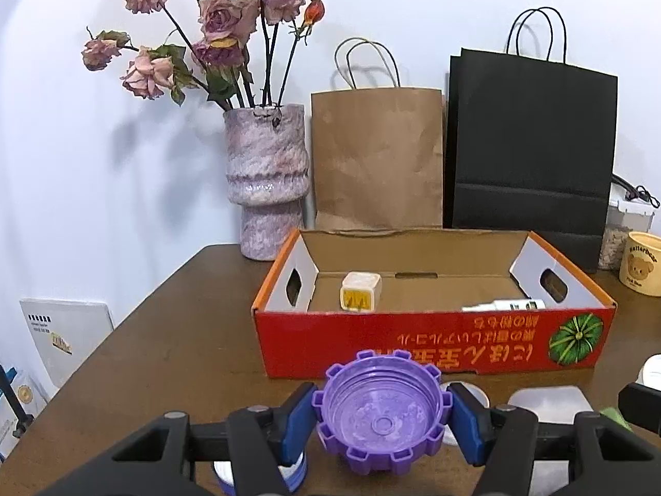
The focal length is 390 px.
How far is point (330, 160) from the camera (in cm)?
59.6
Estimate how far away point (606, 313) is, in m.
0.325
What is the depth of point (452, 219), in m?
0.565
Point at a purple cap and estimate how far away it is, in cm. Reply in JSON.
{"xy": [384, 409], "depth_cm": 14.9}
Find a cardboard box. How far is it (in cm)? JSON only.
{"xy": [435, 272], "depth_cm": 55.3}
